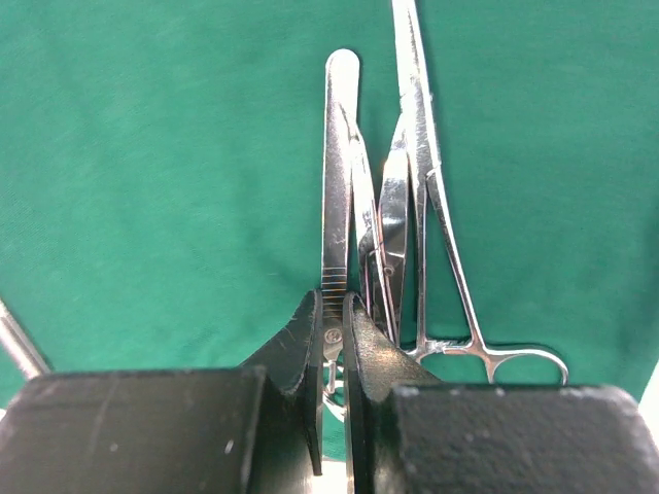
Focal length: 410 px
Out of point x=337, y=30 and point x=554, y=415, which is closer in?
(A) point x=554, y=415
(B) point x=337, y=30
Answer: A
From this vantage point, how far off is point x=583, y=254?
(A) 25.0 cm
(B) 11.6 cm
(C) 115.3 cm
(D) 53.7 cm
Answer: B
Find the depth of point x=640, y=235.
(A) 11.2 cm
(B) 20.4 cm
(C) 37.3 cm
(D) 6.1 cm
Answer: A
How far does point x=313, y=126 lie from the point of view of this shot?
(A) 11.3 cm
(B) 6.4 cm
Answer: A
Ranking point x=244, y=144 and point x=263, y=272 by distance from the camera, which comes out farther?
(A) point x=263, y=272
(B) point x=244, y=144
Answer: A
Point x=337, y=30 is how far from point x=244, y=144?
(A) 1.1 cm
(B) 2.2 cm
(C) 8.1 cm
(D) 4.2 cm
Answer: D
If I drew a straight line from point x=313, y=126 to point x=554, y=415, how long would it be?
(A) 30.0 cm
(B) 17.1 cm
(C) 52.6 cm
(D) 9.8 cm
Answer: D
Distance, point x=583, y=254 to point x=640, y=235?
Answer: 1.5 cm.
